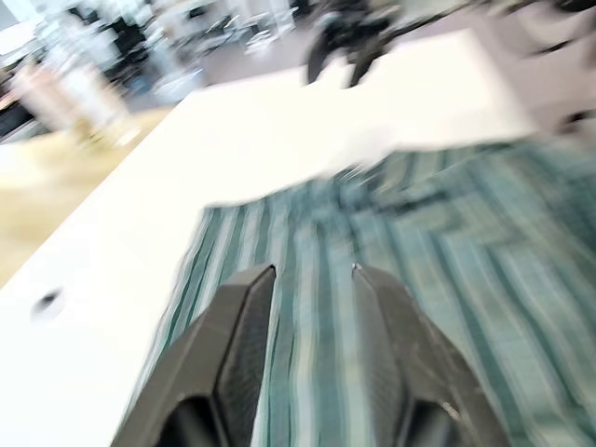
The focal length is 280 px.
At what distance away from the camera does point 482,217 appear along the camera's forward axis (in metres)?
0.266

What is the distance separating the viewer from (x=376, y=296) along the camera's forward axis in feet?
0.238

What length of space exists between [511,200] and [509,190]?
1.6 cm

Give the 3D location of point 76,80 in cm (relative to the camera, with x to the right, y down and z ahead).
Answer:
(-47.2, -33.7, 57.9)

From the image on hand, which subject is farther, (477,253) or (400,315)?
(477,253)

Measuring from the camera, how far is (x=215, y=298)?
0.237 feet

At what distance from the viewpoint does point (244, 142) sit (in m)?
0.491

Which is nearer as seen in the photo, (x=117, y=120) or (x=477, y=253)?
(x=477, y=253)

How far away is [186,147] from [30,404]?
0.433 meters

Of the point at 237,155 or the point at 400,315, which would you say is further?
the point at 237,155

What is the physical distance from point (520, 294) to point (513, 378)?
0.064 metres

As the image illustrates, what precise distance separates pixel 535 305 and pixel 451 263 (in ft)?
0.208

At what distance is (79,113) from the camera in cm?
64.2

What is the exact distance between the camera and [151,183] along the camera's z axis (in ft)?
1.540

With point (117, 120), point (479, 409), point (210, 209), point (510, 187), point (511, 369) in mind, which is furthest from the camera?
point (117, 120)

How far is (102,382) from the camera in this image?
9.73 inches

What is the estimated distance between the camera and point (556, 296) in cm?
20.6

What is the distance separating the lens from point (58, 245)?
0.408m

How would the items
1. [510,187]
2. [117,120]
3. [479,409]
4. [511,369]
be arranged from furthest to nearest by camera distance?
[117,120] > [510,187] > [511,369] > [479,409]

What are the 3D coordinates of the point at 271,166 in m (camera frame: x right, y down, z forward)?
(-0.049, -0.114, 0.418)

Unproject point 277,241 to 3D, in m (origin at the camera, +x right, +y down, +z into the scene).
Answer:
(-0.030, -0.002, 0.308)

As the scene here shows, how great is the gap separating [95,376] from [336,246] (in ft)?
0.823
